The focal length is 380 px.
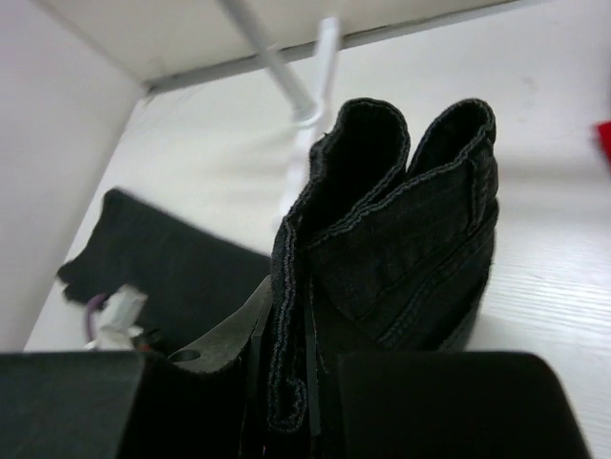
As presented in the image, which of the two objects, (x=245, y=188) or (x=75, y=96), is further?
(x=75, y=96)

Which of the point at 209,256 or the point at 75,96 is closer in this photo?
the point at 209,256

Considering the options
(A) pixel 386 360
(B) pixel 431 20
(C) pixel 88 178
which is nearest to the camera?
(A) pixel 386 360

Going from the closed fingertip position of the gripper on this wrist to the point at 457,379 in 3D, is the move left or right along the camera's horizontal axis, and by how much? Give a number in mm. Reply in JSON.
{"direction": "right", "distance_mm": 18}

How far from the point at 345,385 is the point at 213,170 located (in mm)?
645

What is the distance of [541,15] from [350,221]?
1.575 feet

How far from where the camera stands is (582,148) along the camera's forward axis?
36.2 cm

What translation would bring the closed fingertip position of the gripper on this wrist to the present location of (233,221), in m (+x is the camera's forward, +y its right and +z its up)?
(0.423, -0.107, 0.036)

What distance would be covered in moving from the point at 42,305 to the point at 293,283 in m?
0.892

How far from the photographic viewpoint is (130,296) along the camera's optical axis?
37.6cm

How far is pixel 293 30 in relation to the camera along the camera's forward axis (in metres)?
0.660

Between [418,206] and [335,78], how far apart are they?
1.611ft

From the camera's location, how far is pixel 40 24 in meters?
0.739

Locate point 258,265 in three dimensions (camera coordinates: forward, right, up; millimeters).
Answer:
(497, -65, -43)

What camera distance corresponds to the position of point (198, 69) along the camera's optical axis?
810 mm

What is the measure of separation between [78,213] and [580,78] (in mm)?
916

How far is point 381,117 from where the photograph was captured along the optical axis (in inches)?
5.50

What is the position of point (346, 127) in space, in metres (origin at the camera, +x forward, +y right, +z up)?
(0.137, 0.014, 0.038)

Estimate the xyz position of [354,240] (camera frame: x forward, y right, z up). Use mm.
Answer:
(126, 16, -3)

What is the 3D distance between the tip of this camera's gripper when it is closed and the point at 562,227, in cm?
31.3

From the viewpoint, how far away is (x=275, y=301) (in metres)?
0.107

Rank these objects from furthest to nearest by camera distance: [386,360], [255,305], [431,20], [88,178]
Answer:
[88,178] → [431,20] → [255,305] → [386,360]

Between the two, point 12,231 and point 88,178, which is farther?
point 88,178

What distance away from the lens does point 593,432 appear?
0.284 meters

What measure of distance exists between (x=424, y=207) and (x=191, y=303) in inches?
17.36

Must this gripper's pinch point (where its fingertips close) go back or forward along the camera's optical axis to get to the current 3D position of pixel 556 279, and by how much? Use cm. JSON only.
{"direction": "forward", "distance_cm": 18.4}

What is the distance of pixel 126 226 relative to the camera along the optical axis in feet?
2.312
